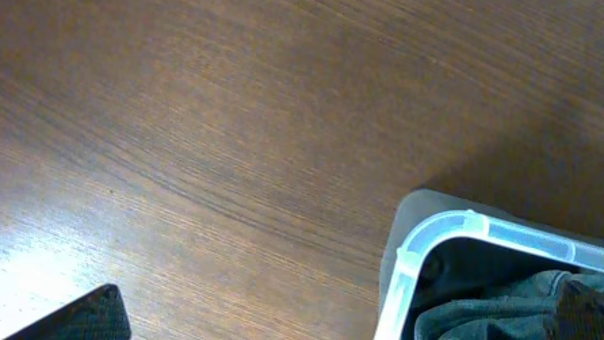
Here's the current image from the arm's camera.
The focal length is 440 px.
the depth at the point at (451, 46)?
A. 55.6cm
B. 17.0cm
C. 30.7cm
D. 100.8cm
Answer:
C. 30.7cm
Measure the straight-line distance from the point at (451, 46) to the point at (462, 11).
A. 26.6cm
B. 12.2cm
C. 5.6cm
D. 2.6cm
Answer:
D. 2.6cm
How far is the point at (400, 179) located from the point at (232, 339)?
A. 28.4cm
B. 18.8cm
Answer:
B. 18.8cm
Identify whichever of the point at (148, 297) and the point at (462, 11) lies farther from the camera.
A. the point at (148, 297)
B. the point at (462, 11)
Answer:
A. the point at (148, 297)
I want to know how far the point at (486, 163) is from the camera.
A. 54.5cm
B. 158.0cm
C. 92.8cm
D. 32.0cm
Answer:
D. 32.0cm
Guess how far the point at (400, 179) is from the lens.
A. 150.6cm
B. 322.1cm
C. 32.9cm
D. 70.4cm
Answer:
C. 32.9cm
